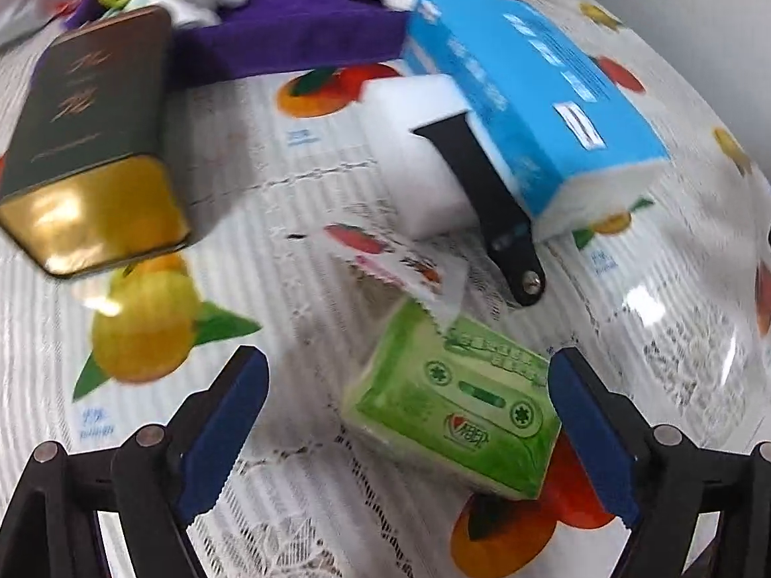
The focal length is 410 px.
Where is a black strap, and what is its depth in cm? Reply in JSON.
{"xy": [482, 194], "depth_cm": 17.1}
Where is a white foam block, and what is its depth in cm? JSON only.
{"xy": [409, 154], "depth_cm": 17.2}
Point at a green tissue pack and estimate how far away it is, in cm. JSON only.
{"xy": [462, 412], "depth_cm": 12.1}
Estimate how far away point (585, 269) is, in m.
0.196
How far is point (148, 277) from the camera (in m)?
0.151
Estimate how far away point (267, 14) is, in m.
0.262
